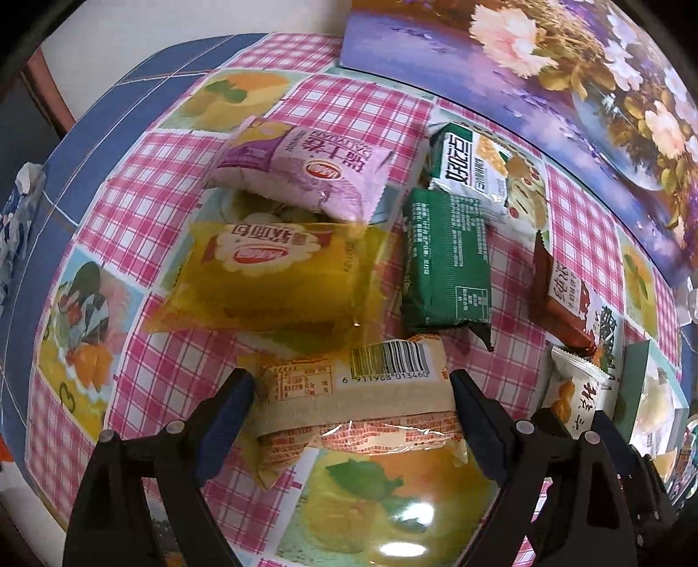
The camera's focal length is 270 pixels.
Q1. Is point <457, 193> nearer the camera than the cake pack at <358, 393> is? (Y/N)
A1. N

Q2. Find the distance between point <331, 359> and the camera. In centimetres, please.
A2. 10.0 centimetres

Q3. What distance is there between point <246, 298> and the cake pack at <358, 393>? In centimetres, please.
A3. 5.4 centimetres

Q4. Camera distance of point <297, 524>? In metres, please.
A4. 0.107 metres

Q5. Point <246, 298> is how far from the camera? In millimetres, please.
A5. 96 millimetres

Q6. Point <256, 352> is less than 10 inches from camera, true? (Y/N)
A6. Y

